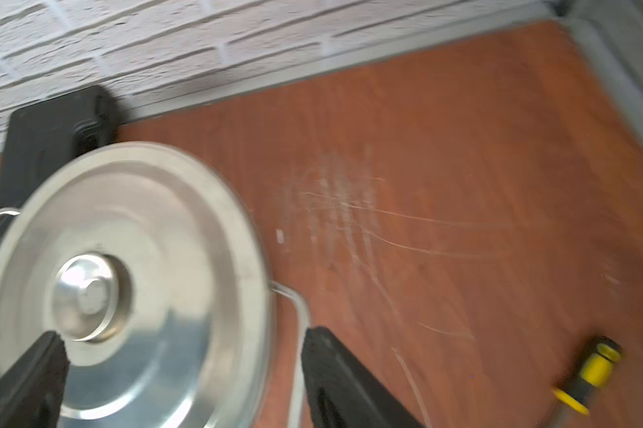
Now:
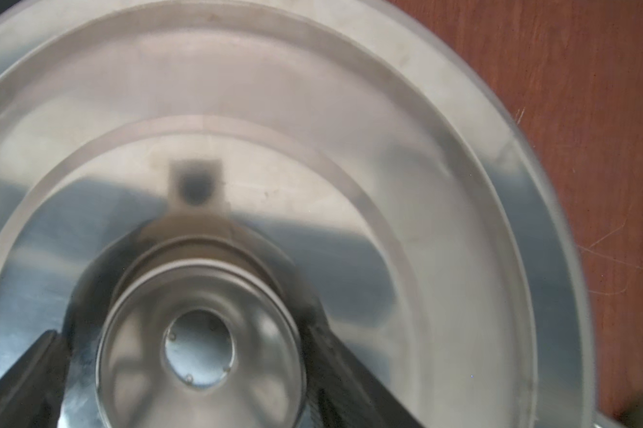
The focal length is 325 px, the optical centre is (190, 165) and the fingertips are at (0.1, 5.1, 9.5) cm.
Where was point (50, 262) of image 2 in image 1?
[43, 283]
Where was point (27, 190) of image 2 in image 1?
[32, 258]
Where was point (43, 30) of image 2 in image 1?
[41, 200]
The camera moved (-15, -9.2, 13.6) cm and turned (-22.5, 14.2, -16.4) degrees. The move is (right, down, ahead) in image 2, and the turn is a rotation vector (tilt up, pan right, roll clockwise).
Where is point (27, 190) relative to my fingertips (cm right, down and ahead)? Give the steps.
Same point in image 1: (32, 258)
Lens distortion: small, but non-square pixels can throw off triangulation
Depth ≈ 11.0 cm
Right of the camera = (x - centre x) × depth / focal length = (27 - 190) × 11.0 / 325 = -5.5 cm
Down from the camera = (y - centre y) × depth / focal length = (190 - 165) × 11.0 / 325 = 0.8 cm
From the fingertips = (right, down, depth) - fingertips = (-5.5, 0.8, 11.0) - (0.1, 5.1, 9.5) = (-5.6, -4.3, 1.5) cm
Would closing now pinch that exact spot? no
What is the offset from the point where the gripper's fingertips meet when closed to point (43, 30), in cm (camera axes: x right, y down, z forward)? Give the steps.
Same point in image 1: (41, 200)
Lens distortion: small
Without the rotation = (41, 200) rotated by (22.5, -14.2, 16.4) degrees = (-71, -4)
Parallax in x = -71 - 43 = -114 px
Pixels from centre = -71 - 190 = -261 px
Depth = (focal length × move right - pixels from centre × move ahead) / parallax = (325 × (-15) - (-261) × 13.6) / (-114) = (-4875 - (-3549.6)) / (-114) = -1325.4 / (-114) = 11.6 cm
Right of the camera ≈ -5.3 cm
Down from the camera ≈ -4.5 cm
From the fingertips = (right, down, depth) - fingertips = (-5.3, -4.5, 11.6) - (0.1, 5.1, 9.5) = (-5.4, -9.6, 2.1) cm
Would closing now pinch that exact spot? no
